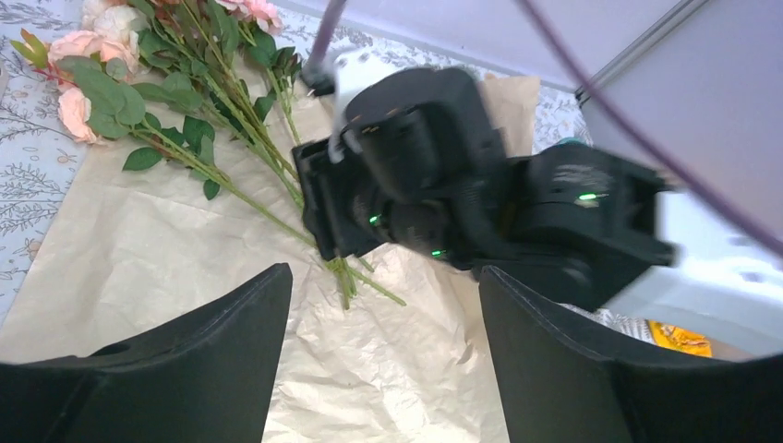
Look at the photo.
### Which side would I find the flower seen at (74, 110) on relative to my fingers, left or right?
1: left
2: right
1: left

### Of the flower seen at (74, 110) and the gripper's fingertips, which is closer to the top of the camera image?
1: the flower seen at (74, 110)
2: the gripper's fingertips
1: the flower seen at (74, 110)

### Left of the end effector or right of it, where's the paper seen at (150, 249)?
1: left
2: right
1: left

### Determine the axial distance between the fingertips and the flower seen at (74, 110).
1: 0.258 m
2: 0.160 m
1: 0.258 m

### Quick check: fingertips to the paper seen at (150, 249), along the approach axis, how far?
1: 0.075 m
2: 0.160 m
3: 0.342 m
2: 0.160 m

